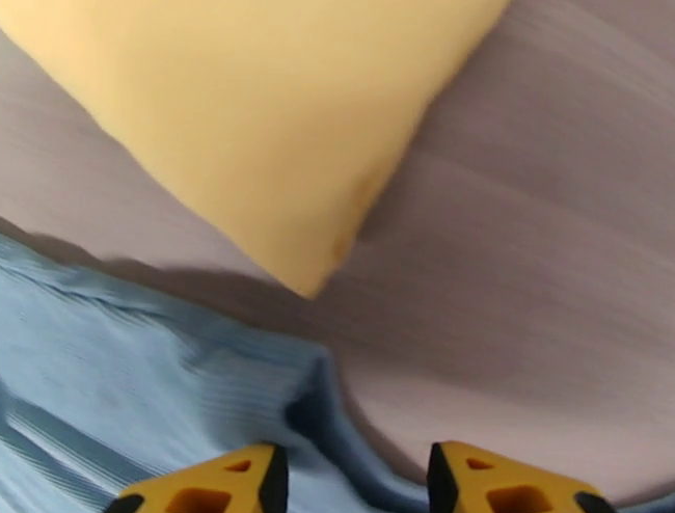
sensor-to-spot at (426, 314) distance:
10.6 cm.
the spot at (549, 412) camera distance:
10.7 cm.
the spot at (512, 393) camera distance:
10.7 cm.
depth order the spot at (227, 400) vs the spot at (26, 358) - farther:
The spot at (26, 358).
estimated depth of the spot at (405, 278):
10.5 cm.
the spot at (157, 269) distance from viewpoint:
11.2 cm.
